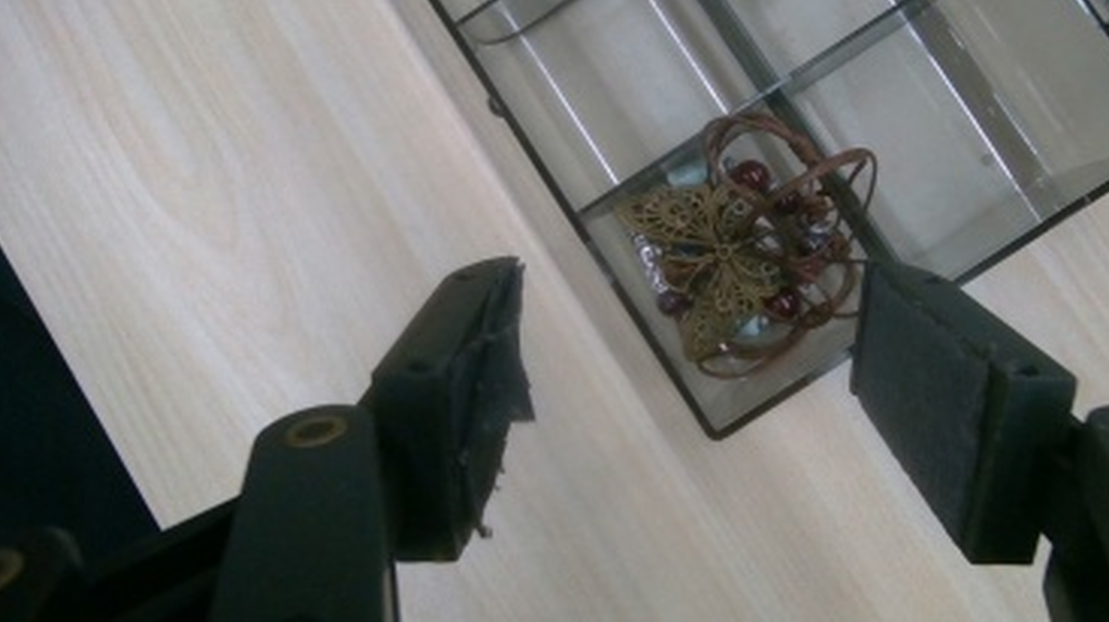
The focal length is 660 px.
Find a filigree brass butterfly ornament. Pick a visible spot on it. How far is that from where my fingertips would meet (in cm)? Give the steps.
Where the fingertips would meet: at (679, 297), depth ≈ 11.2 cm
Filigree brass butterfly ornament: at (741, 237), depth ≈ 17.4 cm
Forward = object depth - fingertip depth = 17.4 - 11.2 = 6.2 cm
Right of the fingertips ≈ 2.1 cm
Down from the fingertips ≈ -1.2 cm
Total distance = √(forward² + right² + down²) = √(6.2² + 2.1² + (-1.2)²) = 6.7 cm
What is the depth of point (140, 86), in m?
0.200
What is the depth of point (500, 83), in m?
0.194
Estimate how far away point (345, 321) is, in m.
0.195
